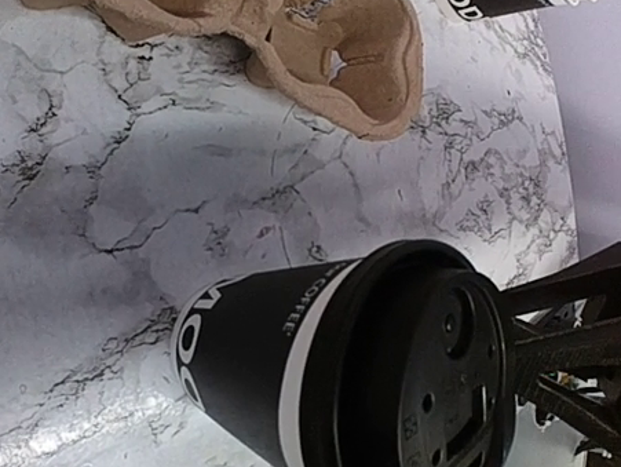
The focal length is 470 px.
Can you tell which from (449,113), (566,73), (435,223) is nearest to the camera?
(435,223)

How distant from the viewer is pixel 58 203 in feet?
0.531

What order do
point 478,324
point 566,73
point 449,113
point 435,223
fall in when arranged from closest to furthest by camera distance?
1. point 478,324
2. point 435,223
3. point 449,113
4. point 566,73

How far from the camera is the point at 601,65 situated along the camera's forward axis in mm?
552

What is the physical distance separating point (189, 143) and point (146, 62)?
4.2 cm

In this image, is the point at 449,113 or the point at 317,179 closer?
the point at 317,179

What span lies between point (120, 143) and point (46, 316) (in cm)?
7.6

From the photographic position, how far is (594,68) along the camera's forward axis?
0.561 meters

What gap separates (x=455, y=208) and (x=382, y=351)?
26.4cm

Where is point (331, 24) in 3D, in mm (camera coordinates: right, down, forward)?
(12, -123, 254)

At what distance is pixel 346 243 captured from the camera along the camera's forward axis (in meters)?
0.264

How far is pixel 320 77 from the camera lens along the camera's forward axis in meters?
0.250

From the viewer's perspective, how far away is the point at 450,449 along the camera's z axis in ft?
0.374

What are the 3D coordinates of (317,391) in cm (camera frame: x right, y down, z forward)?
(0.2, 3.6, 10.1)

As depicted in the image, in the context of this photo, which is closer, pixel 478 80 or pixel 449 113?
pixel 449 113

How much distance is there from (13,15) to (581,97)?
680 mm

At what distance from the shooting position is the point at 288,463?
4.31 inches

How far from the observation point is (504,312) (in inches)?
5.52

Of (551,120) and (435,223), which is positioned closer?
(435,223)

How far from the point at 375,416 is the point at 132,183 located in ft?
0.450

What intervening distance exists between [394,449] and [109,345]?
0.410 ft

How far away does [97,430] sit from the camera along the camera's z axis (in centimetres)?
16.3

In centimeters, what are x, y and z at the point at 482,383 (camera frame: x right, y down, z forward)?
(5.2, 4.4, 12.7)
